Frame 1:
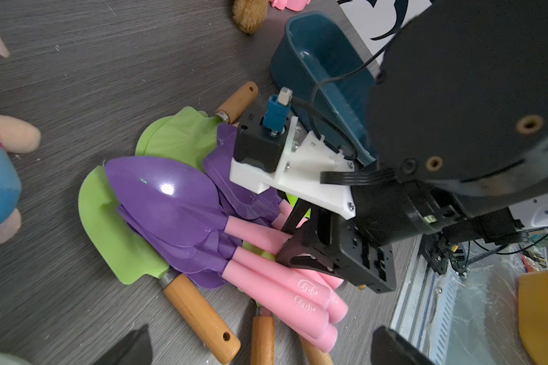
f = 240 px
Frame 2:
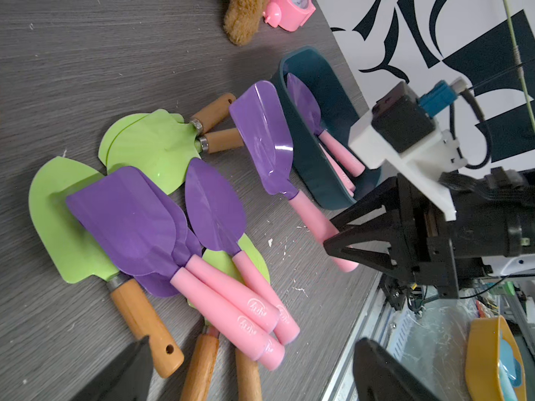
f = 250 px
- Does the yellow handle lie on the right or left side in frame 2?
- left
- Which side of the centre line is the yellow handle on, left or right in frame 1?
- left
